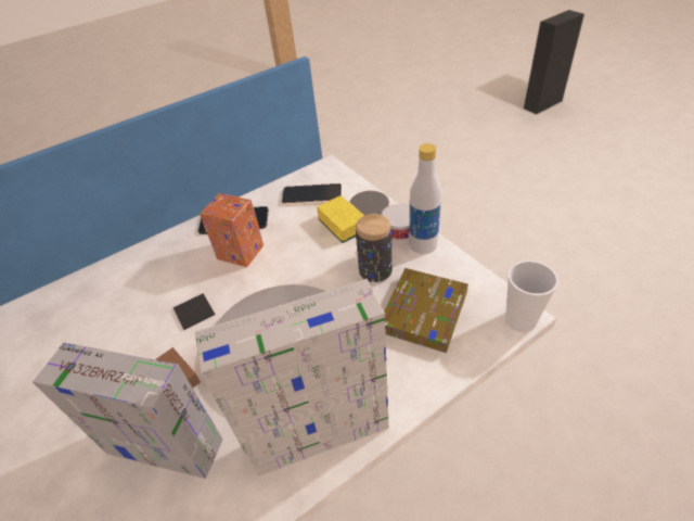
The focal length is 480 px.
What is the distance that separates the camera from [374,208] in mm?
1085

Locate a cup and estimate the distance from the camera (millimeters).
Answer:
(526, 303), 758 millimeters

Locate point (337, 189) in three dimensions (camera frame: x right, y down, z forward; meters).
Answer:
(-0.022, -0.170, 1.142)

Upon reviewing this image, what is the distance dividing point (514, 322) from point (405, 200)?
51.64 inches

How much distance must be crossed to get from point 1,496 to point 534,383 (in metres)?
1.277

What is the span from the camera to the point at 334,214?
40.55 inches

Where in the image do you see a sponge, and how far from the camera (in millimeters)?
(339, 218), 1018 millimeters

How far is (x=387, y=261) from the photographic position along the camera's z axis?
2.939ft

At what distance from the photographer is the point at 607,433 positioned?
1290 millimetres

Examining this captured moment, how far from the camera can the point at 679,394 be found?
135.1 cm

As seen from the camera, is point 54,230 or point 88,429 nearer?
point 88,429

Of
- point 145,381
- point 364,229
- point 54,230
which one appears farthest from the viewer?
point 54,230

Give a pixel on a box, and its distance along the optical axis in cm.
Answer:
(300, 375), 55.1 cm

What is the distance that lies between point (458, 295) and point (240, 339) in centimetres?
46.5

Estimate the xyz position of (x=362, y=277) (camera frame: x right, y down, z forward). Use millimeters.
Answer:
(31, 33, 931)

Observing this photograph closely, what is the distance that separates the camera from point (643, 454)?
1244mm

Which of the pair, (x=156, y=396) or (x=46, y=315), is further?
(x=46, y=315)

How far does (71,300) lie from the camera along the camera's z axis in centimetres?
96.4

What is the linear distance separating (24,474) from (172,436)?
0.311 m

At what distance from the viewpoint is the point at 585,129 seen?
234.8 cm
